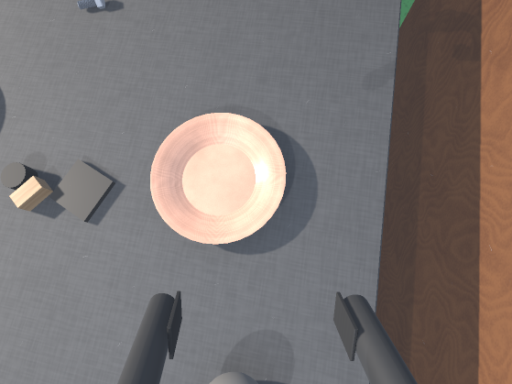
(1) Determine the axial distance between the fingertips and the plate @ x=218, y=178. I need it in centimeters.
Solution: Around 26.9cm to go.
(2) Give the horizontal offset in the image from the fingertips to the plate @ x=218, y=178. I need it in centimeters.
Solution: Maybe 3.0cm to the left.
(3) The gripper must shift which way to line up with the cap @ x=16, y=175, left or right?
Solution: Looks like left.
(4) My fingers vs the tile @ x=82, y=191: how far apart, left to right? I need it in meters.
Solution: 0.201m to the left, more or less.
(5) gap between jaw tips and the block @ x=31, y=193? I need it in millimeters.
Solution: Roughly 370mm.
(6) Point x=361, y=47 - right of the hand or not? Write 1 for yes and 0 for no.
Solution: 1
